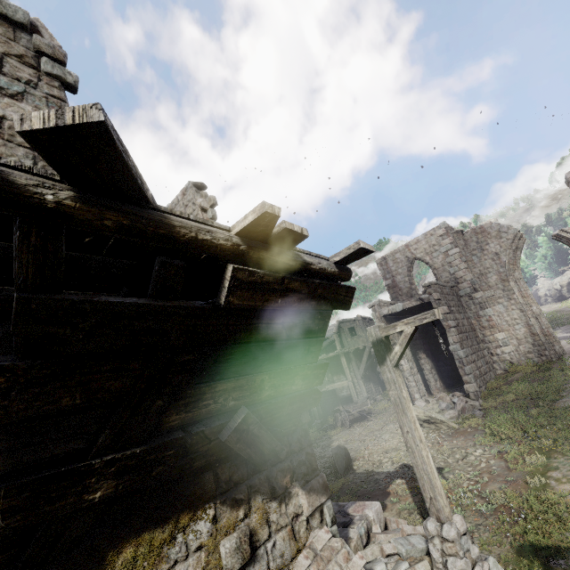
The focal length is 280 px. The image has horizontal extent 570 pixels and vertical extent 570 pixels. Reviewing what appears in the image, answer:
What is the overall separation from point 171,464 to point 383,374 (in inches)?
170

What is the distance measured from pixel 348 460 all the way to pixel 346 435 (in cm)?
577

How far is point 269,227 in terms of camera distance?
126 inches

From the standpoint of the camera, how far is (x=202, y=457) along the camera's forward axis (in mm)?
3738

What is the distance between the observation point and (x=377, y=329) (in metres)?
6.10

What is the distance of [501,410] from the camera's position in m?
12.3

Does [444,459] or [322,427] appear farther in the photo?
[322,427]

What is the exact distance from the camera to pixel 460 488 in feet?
25.7

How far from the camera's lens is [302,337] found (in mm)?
4594

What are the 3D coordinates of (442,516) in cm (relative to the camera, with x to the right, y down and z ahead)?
(275, 404, 498)

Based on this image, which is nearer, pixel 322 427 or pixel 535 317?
pixel 535 317

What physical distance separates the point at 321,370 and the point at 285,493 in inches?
79.6

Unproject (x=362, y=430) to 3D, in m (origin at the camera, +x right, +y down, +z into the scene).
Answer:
(4.68, 8.85, 17.31)

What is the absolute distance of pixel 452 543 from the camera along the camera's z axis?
15.5ft

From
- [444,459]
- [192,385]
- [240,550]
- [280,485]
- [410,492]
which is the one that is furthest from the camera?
[444,459]

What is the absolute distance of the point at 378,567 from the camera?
16.9 feet

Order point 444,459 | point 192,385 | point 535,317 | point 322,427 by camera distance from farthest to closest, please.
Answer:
point 322,427 → point 535,317 → point 444,459 → point 192,385

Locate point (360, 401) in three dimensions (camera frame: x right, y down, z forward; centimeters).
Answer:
(552, 852, 2089)

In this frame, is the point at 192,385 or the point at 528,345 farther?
the point at 528,345

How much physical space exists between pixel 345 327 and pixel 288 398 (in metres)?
25.0

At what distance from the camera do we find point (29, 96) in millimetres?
4266

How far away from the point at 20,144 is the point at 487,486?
12.2 metres

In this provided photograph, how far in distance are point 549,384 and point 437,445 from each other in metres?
6.44
